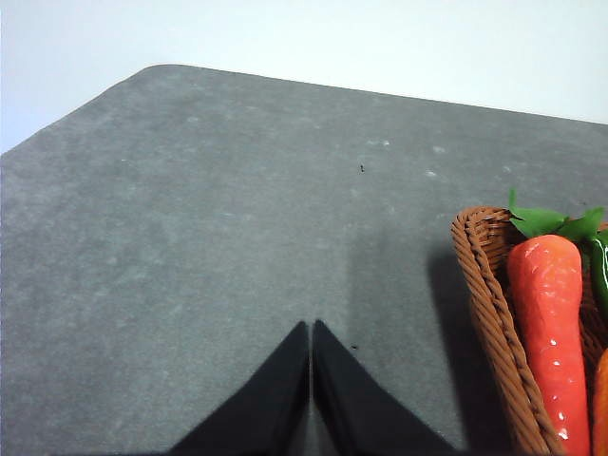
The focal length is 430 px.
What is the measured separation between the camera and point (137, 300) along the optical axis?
286 mm

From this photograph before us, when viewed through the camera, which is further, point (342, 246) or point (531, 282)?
point (342, 246)

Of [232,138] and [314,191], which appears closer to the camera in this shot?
[314,191]

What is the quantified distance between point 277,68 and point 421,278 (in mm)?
498

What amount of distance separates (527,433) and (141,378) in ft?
0.629

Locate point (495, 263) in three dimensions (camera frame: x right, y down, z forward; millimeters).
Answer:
(122, 25, 295)

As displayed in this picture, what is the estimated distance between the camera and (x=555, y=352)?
228mm

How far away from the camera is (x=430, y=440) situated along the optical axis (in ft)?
0.232

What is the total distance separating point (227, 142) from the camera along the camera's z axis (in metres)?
0.500

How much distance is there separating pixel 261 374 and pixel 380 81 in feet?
2.236

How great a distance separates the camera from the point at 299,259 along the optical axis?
0.341 meters

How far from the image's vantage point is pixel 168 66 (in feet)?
2.410

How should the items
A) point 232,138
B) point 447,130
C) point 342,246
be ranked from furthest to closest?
point 447,130, point 232,138, point 342,246

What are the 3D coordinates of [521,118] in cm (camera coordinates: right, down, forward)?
(33.2, -17.7, 70.4)

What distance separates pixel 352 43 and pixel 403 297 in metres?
0.494

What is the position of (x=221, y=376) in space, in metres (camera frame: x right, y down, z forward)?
(-0.054, 0.085, 0.245)

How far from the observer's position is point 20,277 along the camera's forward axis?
0.290 meters

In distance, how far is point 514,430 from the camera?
0.568ft

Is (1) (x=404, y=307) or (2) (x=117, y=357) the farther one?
(1) (x=404, y=307)

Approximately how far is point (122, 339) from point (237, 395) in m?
0.204

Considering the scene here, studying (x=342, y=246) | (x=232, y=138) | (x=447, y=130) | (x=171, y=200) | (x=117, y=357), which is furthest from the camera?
(x=447, y=130)

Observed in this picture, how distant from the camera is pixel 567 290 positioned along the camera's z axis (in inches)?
9.73
